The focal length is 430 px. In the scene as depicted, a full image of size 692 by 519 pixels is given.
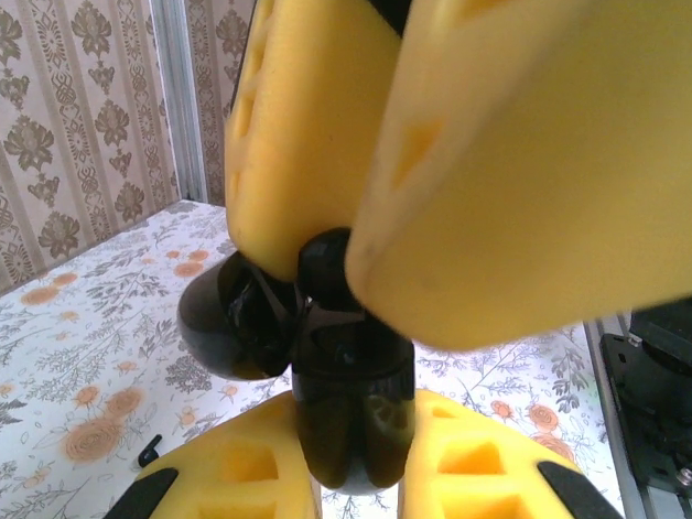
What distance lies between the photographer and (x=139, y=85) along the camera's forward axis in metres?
0.726

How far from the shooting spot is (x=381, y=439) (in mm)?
64

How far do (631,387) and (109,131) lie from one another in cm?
79.3

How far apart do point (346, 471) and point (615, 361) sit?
0.506 meters

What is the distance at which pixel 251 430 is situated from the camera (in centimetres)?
7.0

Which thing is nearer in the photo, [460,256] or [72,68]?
[460,256]

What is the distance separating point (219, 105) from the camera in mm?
795

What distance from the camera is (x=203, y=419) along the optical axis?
0.393m

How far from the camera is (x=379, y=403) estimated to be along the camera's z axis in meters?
0.062

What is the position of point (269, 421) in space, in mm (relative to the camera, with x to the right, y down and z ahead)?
(-13, 28, 73)

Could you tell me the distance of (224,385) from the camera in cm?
43.0

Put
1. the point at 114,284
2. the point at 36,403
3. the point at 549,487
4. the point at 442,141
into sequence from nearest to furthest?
1. the point at 442,141
2. the point at 549,487
3. the point at 36,403
4. the point at 114,284

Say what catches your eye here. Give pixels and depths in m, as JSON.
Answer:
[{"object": "worktop", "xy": [92, 358], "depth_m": 0.453}]

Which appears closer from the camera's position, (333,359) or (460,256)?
(460,256)

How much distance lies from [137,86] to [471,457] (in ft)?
2.686

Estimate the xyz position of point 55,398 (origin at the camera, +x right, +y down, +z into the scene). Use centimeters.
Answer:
(-27.5, 13.2, 40.5)

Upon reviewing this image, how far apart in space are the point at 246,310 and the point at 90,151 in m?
0.733

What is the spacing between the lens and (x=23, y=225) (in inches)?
23.21
